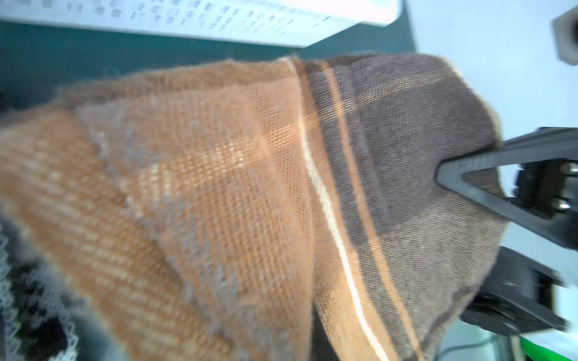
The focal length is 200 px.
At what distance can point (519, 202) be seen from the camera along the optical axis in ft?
0.42

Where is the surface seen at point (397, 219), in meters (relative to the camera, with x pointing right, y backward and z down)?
(0.074, -0.135, 0.026)

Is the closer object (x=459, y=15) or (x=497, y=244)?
(x=497, y=244)

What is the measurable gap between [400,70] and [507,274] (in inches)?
11.08

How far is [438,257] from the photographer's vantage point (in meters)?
0.15

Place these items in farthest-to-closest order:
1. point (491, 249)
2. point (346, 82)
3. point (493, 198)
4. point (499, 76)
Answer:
1. point (499, 76)
2. point (491, 249)
3. point (493, 198)
4. point (346, 82)

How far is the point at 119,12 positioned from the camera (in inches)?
5.47

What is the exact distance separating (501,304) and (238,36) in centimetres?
40.8

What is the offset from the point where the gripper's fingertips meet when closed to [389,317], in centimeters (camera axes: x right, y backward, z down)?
(6.6, -3.6, 3.5)

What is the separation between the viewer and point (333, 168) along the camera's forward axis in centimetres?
11.8

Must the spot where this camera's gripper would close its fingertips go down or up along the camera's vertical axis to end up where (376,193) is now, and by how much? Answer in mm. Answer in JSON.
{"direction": "up", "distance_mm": 41}

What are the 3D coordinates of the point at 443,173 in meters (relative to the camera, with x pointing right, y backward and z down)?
(0.111, -0.143, -0.003)

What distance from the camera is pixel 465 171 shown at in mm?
139

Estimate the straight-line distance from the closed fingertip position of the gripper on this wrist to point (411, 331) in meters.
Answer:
0.10

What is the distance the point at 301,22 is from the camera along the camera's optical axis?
0.19 meters

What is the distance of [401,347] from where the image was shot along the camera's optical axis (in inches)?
5.21

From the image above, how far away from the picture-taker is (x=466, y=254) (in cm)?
15.8

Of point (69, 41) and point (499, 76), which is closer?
point (69, 41)

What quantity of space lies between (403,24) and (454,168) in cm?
44.8

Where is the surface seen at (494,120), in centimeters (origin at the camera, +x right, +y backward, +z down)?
(15.9, -15.5, -4.1)

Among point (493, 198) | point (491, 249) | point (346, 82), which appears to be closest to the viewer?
point (346, 82)

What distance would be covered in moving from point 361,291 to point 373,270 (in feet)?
0.05

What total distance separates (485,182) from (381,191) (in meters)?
0.08

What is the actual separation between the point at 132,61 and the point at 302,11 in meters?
0.14

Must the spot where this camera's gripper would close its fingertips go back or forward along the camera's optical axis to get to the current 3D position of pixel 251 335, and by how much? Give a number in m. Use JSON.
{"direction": "back", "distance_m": 0.049}

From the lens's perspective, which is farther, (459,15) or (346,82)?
(459,15)

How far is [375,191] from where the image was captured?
132mm
